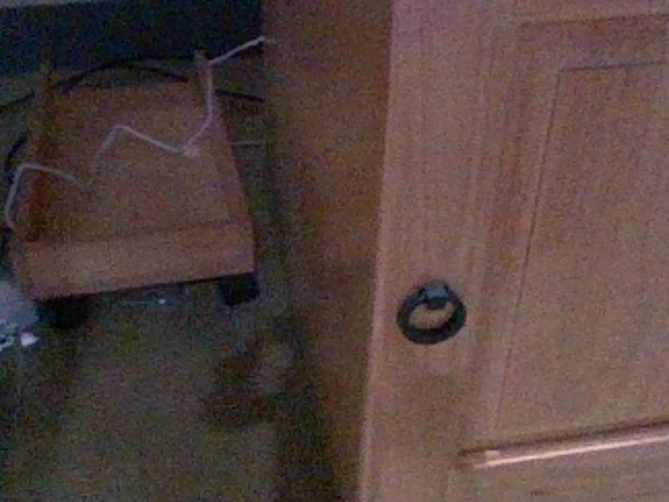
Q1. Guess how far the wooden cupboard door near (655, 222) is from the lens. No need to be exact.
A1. 491 mm

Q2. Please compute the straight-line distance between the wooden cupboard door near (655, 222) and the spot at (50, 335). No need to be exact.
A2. 672 mm

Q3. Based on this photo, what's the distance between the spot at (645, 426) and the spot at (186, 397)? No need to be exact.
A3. 446 mm

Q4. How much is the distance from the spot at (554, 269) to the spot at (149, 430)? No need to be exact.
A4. 477 mm

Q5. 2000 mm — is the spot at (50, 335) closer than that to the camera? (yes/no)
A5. Yes

